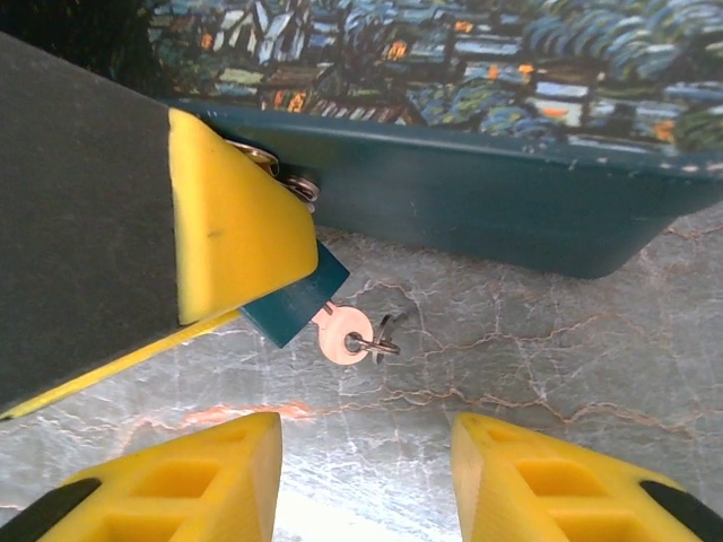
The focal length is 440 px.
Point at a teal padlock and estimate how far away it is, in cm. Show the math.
Location: (289, 307)
Edge pixels: (259, 330), (334, 256)
Apparent size = sqrt((334 - 259)**2 + (330 - 256)**2) = 105 px
Real size ~ 2.6 cm
Distance = focal length * real size / apparent size = 440 * 2.6 / 105 = 10.9 cm
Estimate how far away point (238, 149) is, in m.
0.08
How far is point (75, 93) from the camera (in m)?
0.06
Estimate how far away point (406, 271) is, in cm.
14.8
